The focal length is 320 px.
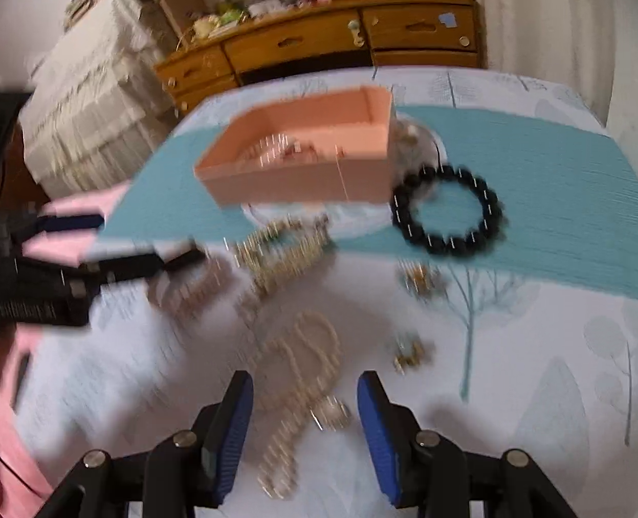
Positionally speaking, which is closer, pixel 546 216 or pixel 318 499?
pixel 318 499

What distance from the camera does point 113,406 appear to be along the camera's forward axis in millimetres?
194

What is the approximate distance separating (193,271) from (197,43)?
1.160m

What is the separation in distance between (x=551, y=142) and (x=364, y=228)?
235mm

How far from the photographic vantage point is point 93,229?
0.212m

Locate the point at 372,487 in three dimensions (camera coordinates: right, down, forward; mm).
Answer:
(29, 115, 127)

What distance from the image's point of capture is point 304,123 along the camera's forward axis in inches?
13.16

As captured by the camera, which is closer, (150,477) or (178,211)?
(150,477)

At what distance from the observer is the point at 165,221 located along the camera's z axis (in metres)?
0.318

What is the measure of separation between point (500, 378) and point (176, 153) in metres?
0.482

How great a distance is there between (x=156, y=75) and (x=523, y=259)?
1.509 m

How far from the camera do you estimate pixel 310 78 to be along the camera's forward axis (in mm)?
461

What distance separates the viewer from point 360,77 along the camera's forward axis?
416 millimetres

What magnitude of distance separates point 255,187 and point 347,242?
0.314ft

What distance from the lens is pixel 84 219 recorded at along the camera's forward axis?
0.201 meters

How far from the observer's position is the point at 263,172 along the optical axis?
0.244m

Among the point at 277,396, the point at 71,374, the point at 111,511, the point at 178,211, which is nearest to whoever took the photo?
the point at 111,511

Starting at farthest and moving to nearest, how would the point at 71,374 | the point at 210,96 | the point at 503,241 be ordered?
the point at 210,96 > the point at 71,374 > the point at 503,241

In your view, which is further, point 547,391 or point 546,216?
point 546,216

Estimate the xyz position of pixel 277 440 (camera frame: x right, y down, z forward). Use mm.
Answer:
(-23, 102, 155)

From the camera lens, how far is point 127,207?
37.6 centimetres

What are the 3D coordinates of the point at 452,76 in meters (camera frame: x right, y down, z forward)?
(0.192, -0.269, 0.368)

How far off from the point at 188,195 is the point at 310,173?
0.174 m
